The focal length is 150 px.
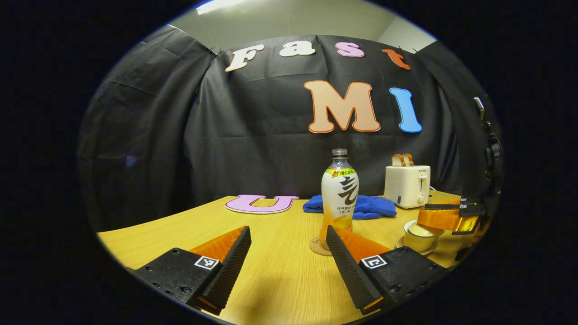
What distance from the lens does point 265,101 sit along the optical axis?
745 millimetres

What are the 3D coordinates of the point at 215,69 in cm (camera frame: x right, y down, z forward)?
(-62.2, -88.3, 80.4)

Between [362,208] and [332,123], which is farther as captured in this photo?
[332,123]

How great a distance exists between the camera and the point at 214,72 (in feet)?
2.61

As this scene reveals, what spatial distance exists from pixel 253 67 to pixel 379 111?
86.9 cm

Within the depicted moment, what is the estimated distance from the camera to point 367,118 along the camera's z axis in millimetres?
633

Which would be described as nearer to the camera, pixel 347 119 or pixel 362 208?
pixel 362 208

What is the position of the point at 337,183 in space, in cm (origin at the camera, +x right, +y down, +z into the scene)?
(7.5, 3.5, 22.5)

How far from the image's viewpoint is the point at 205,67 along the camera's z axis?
787mm

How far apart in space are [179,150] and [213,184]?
0.33 m

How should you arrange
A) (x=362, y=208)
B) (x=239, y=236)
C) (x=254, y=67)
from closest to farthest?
(x=239, y=236), (x=362, y=208), (x=254, y=67)

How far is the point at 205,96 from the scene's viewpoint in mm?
788

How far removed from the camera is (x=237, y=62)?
31.07 inches

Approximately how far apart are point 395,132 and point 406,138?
0.271ft

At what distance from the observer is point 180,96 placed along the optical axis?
632 millimetres

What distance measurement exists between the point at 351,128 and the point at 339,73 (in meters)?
0.40

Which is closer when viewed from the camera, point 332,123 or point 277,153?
point 332,123

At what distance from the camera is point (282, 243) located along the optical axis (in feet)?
0.92

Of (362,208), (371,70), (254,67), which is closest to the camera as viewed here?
(362,208)

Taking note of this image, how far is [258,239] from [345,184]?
0.25 m

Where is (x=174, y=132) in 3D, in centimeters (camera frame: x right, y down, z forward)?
(-70.3, -22.1, 63.4)

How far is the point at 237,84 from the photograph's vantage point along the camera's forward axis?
0.79 meters

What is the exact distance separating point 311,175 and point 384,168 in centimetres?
39.3
